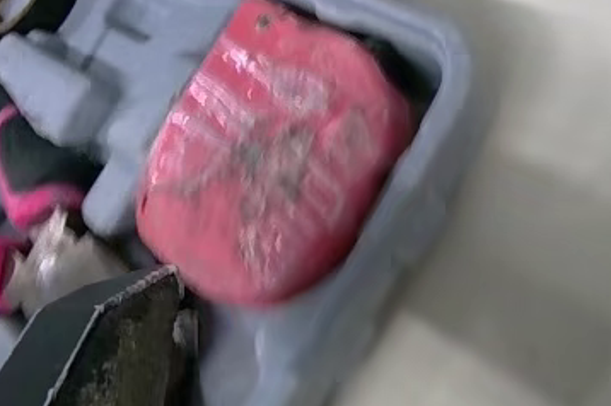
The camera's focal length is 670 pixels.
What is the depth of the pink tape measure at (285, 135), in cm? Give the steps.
Real size: about 5.6 cm
Edge pixels: (199, 291), (342, 33)
Size in the image = sqrt((342 - 199)^2 + (291 - 33)^2) = 295 px
Depth = focal length * real size / size in the image = 670 * 5.6 / 295 = 12.7 cm
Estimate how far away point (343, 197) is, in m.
0.11
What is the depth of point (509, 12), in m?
0.12
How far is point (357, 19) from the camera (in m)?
0.13
